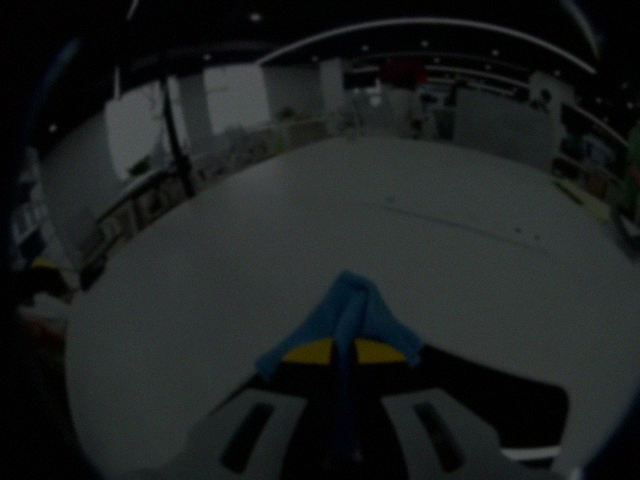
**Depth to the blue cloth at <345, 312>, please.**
123 mm

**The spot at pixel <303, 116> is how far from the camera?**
3399 mm

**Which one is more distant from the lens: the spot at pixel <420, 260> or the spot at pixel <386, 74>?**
The spot at pixel <386, 74>

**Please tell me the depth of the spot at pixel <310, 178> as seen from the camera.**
425 mm

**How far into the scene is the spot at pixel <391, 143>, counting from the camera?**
686 mm

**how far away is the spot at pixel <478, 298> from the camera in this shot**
146 mm

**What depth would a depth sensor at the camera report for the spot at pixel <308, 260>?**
213 mm

